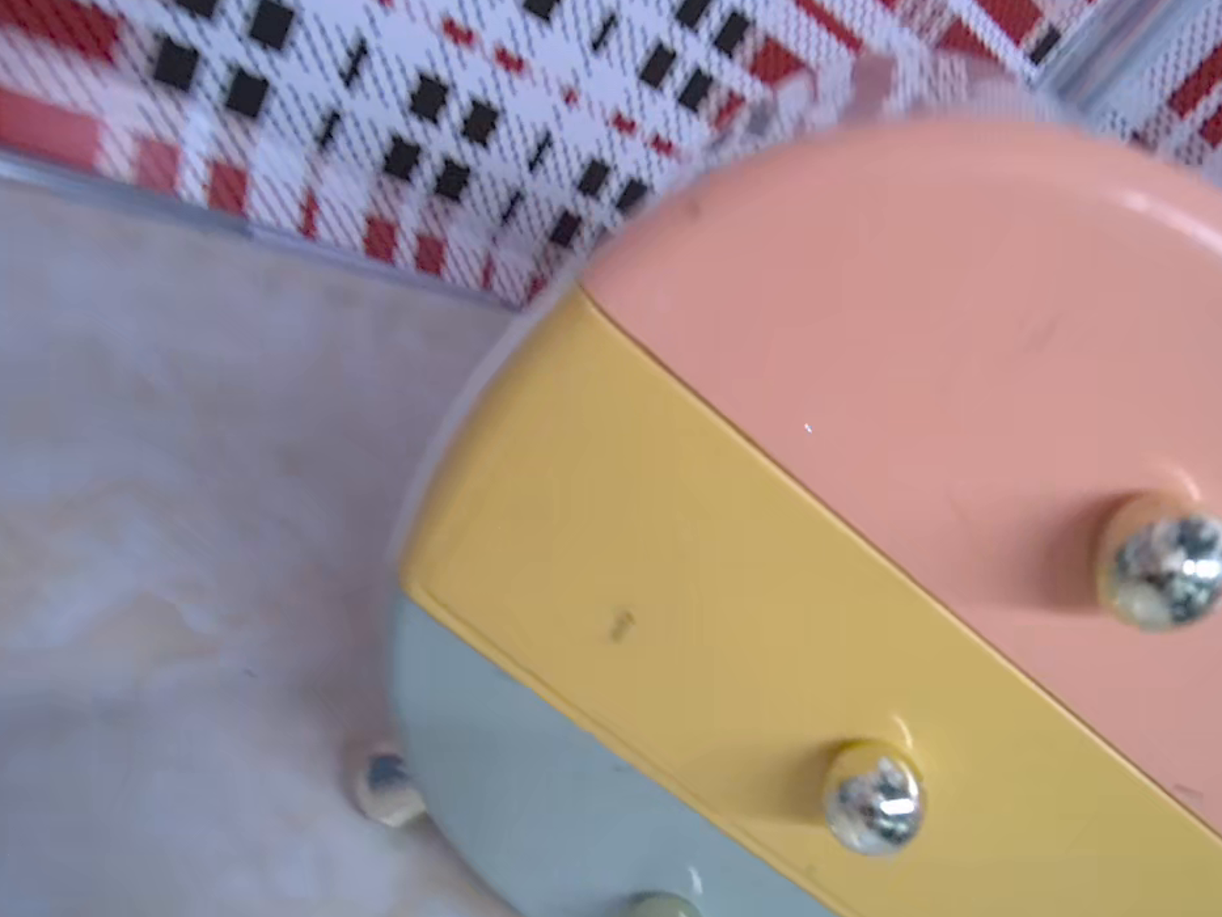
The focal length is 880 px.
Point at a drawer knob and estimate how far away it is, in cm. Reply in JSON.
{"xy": [876, 793], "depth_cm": 18.4}
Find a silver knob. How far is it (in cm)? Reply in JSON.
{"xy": [1165, 563], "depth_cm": 14.9}
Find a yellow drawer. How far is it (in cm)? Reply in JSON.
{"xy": [614, 552], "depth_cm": 17.8}
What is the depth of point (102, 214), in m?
0.357
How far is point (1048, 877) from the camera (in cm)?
20.2
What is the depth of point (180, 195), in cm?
41.5
